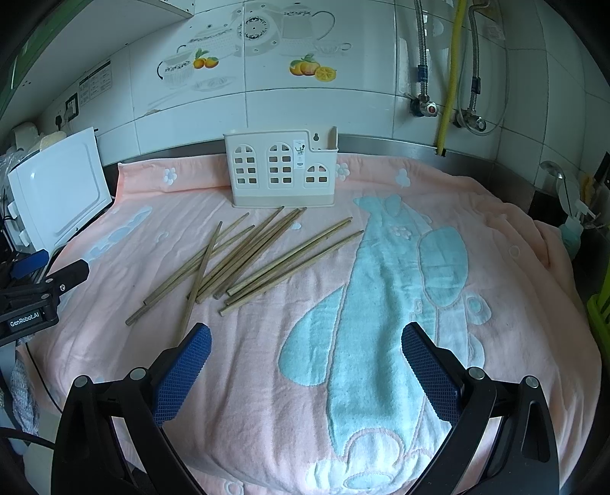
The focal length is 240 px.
Operator: Report the depth value at the holder seen at 282,170. [cm] Roughly is fine. Answer in JSON.
Robot: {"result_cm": 38}
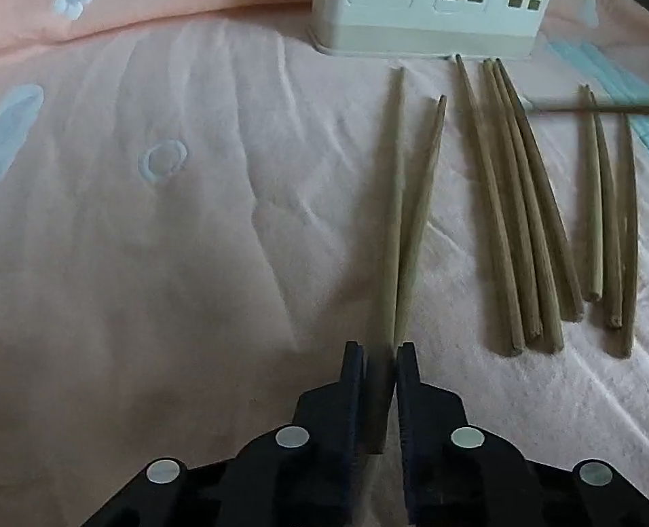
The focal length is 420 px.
Operator: Report the depth value at the pink towel seen at 104,233. [cm] Roughly is fine. Answer in JSON.
Robot: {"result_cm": 16}
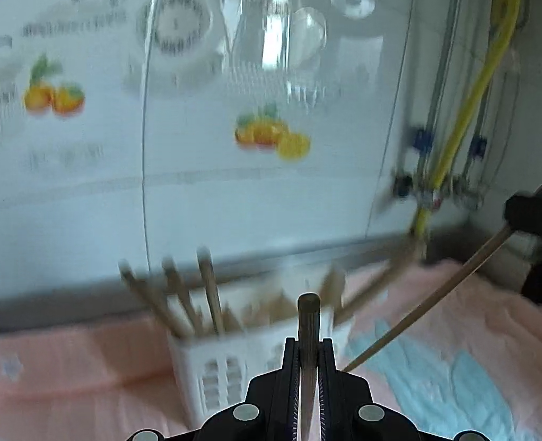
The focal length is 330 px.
Operator: Report the depth value at the white utensil holder seen at 221,363. [cm] Roughly is fine. Answer in JSON.
Robot: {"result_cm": 25}
